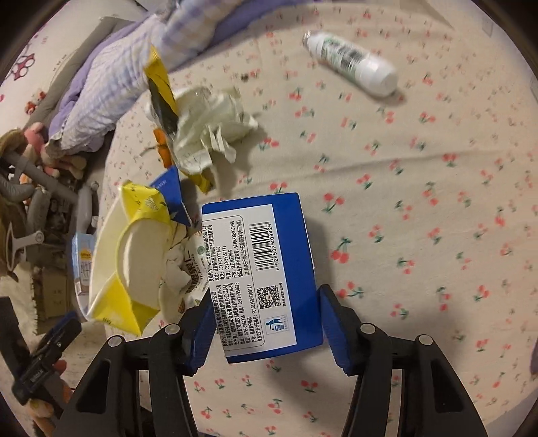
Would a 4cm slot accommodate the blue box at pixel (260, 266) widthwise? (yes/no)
no

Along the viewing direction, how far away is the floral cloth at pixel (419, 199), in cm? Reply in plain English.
From the viewpoint of this photo, the floral cloth at pixel (419, 199) is 12.4cm away.

